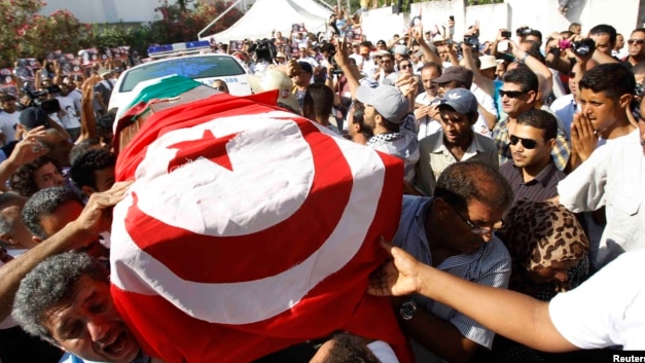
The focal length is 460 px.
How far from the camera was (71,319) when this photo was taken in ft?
4.53

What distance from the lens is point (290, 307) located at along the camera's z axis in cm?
139

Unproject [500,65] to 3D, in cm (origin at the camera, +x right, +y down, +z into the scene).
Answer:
(198, -130, 509)

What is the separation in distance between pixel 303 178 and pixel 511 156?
188 cm

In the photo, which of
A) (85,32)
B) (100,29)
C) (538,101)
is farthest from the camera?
(100,29)

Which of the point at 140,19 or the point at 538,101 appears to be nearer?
the point at 538,101

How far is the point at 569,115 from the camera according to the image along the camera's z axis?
3.53 metres

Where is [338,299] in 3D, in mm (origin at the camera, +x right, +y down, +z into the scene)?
(52, 371, 1431)

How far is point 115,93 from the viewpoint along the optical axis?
18.8 feet

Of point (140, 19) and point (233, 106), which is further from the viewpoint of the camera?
point (140, 19)

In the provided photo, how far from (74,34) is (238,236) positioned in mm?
22871

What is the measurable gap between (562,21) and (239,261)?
11514 mm

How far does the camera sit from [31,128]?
4.22 m

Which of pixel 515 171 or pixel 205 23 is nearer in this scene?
pixel 515 171

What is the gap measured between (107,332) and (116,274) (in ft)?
0.81

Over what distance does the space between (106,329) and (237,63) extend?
5724mm

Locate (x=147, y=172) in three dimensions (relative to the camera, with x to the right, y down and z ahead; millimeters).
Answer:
(-567, -30, 1481)

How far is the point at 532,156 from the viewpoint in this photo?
2.45m

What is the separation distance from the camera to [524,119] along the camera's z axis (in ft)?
8.19

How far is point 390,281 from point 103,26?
3091 centimetres

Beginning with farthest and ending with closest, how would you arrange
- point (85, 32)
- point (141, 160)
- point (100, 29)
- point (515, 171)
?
point (100, 29), point (85, 32), point (515, 171), point (141, 160)

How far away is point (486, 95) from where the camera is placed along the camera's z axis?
401 centimetres

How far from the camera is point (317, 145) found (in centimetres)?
159
